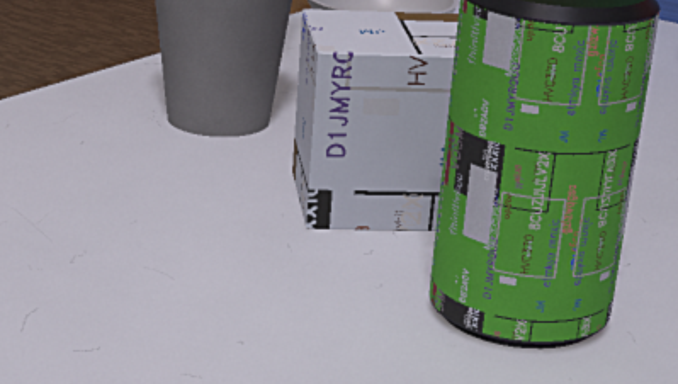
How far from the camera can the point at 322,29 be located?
2.076 ft

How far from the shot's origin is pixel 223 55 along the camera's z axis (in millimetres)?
708

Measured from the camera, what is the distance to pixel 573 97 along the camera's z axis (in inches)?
19.91

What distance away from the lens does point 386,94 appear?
0.612 metres

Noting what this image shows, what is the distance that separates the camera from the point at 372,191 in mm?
627

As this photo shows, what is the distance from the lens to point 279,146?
28.36 inches

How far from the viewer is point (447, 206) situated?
542 millimetres

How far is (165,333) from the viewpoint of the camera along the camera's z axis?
53.3cm

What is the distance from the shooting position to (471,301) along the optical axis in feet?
1.771
